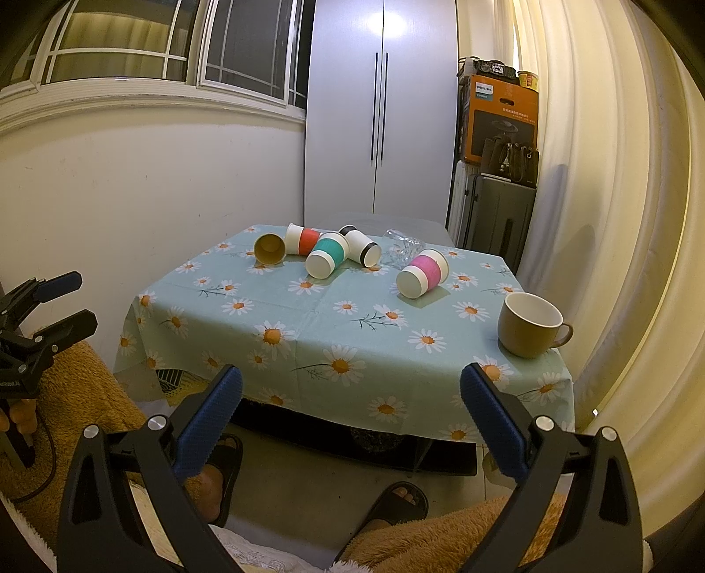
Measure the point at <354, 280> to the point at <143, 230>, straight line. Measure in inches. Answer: 28.6 inches
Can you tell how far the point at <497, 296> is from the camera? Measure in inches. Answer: 19.5 inches
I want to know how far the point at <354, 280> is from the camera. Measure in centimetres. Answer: 53.1 centimetres
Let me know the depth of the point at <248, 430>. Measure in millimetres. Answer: 630 millimetres
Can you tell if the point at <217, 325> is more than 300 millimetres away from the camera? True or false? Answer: True
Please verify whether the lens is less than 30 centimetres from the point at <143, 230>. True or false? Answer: False
